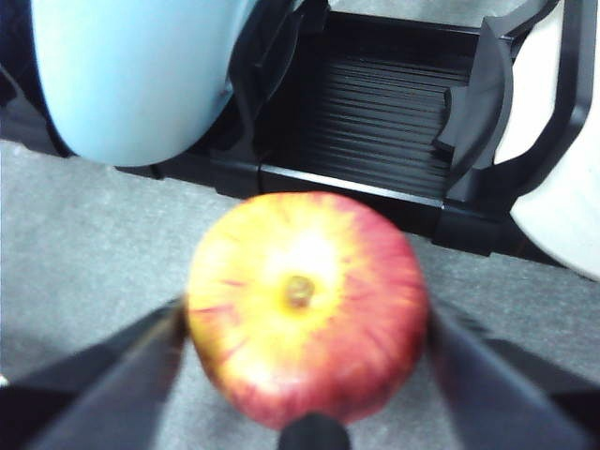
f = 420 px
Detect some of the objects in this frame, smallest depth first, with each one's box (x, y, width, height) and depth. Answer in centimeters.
- light blue cup: [32, 0, 226, 166]; 9.7 cm
- white plate: [495, 1, 105, 279]; 13.1 cm
- black dish rack: [0, 0, 597, 262]; 20.5 cm

